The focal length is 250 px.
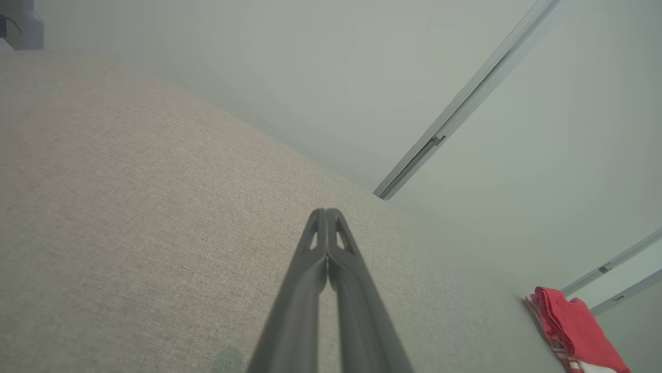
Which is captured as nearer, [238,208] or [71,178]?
[71,178]

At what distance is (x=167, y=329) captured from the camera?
152 millimetres

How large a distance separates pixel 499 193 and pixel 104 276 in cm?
96.5

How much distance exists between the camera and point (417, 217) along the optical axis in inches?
35.03

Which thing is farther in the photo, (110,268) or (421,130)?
(421,130)

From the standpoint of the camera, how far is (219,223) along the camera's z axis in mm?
226

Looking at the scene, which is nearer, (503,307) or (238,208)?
(238,208)

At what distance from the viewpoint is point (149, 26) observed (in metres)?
0.57

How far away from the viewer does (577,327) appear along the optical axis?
0.42 m

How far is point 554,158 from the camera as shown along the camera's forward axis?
75.1 centimetres

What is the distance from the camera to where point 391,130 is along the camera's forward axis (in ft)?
2.35

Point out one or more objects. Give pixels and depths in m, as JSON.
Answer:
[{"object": "garment", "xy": [574, 332], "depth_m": 0.415}]

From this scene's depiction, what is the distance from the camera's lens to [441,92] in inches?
26.04

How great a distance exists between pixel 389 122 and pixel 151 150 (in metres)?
0.58

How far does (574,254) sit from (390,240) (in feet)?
3.38

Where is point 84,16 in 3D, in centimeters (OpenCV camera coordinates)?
(-57.2, -38.6, 56.1)

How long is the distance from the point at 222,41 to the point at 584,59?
2.966ft

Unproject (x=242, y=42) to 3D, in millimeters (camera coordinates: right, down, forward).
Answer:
(-202, -328, 596)
